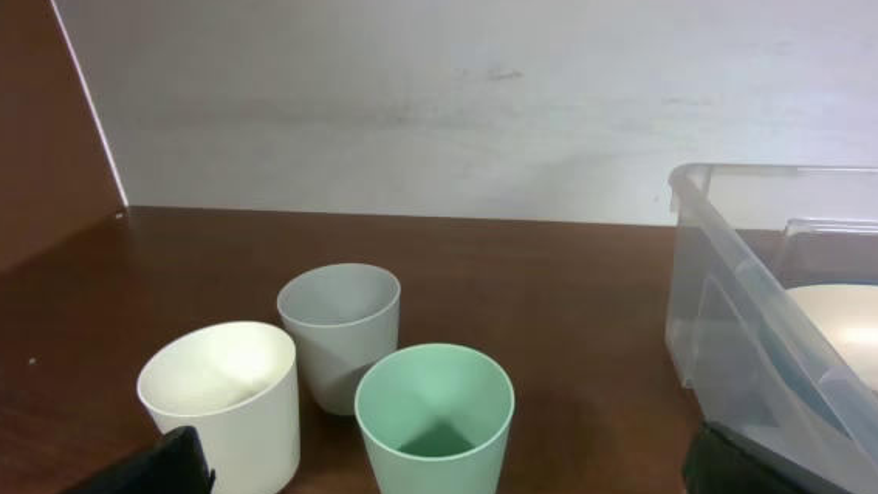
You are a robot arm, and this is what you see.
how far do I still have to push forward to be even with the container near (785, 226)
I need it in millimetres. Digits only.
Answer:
279
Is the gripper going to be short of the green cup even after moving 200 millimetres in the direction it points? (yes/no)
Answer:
No
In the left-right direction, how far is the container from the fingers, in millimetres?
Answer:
249 to the right
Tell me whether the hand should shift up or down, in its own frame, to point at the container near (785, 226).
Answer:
down
